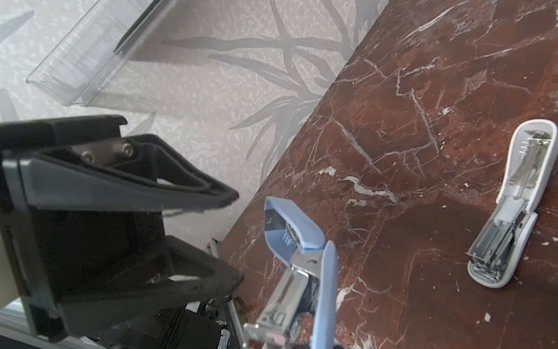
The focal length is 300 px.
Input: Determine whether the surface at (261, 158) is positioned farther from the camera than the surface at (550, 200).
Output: yes
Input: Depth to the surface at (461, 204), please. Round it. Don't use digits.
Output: twenty-five centimetres
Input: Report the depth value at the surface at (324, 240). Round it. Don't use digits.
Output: thirteen centimetres
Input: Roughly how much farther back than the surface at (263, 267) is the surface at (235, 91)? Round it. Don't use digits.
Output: twenty-three centimetres
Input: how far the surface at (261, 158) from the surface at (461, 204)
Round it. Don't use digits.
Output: fifty-two centimetres
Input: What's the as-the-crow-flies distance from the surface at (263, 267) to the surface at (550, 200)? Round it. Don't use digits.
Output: thirty-six centimetres
